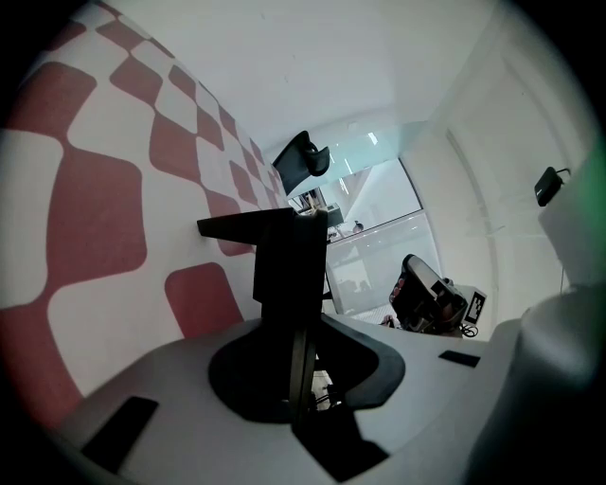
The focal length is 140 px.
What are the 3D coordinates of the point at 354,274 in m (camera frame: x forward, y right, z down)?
(2.118, 0.789, 0.441)

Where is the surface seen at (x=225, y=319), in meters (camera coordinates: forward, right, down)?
(0.109, -0.068, 0.065)

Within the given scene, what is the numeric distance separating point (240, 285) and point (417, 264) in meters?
0.25

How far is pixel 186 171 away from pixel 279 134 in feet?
3.74

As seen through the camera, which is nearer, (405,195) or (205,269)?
(205,269)

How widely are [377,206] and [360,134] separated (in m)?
1.44

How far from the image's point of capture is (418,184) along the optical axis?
1627 millimetres

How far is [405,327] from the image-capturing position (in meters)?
0.22

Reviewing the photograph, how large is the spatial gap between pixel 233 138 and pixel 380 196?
2.53m

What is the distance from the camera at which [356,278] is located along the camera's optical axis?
6.938 ft

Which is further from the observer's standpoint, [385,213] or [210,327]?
[385,213]

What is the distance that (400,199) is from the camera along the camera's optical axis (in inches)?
74.81

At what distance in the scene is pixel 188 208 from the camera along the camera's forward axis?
109 mm

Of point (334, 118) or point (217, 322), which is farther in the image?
point (334, 118)

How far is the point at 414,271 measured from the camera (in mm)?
189

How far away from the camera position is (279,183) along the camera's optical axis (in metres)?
0.52

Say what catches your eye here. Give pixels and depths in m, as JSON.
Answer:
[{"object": "black telephone", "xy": [287, 255], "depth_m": 0.100}]

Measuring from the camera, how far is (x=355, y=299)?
214.9 centimetres
